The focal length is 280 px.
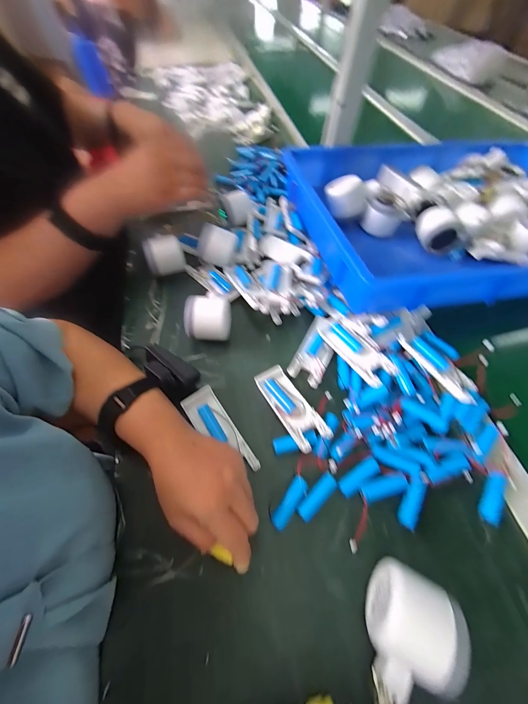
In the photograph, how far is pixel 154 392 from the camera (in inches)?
11.80

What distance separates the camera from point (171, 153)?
0.366m

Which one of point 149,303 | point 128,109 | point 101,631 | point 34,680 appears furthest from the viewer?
point 128,109

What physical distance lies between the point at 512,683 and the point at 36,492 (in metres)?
0.410

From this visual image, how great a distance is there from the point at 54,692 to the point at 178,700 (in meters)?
0.094

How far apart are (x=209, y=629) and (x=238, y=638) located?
1.03 inches

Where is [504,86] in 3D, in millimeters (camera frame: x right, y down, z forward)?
(788, -881, 876)

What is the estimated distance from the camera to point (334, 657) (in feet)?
0.843

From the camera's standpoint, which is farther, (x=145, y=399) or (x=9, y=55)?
(x=9, y=55)

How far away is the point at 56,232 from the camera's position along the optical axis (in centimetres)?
35.5

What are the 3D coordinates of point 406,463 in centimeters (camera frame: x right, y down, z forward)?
(15.5, 11.9, 32.3)

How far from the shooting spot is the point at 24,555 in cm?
19.2

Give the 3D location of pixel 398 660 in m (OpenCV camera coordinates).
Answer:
(0.100, 0.231, 0.234)

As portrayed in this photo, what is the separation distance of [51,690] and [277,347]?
351 millimetres

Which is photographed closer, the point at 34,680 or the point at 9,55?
the point at 34,680

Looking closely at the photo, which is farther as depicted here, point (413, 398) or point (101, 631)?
point (413, 398)

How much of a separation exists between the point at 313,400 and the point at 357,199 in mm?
339

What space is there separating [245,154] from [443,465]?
698 millimetres

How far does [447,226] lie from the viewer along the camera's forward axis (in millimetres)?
422

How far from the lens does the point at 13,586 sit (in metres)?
0.185

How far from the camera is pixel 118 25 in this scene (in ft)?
3.854

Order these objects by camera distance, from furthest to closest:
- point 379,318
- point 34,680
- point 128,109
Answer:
1. point 128,109
2. point 379,318
3. point 34,680

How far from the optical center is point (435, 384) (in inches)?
14.39
